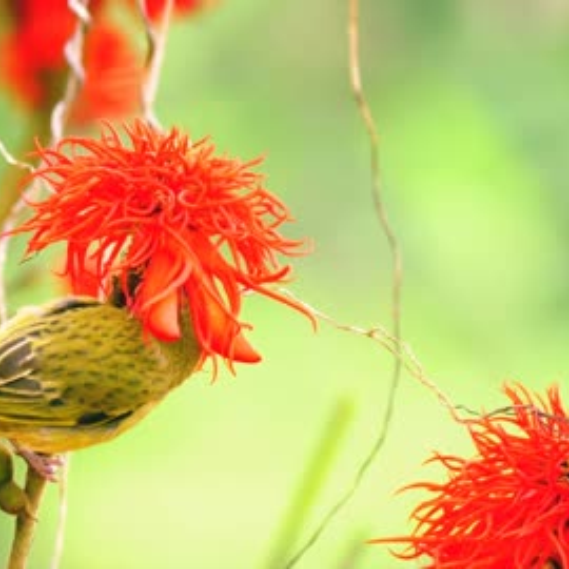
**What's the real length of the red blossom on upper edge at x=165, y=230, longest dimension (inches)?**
Around 4.1 in

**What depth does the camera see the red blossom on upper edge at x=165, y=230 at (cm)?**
Around 91.8 cm

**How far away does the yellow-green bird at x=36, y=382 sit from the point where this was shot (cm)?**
Around 90.6 cm

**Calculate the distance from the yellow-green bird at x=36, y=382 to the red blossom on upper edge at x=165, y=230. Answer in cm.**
Around 6.4 cm

